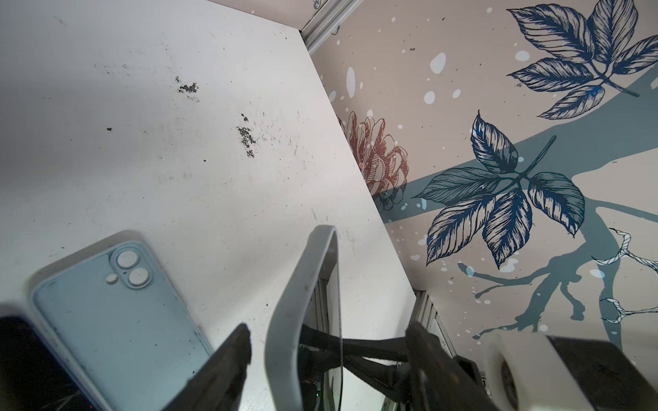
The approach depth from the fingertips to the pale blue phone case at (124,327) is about seven centimetres.
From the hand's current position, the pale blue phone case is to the left.
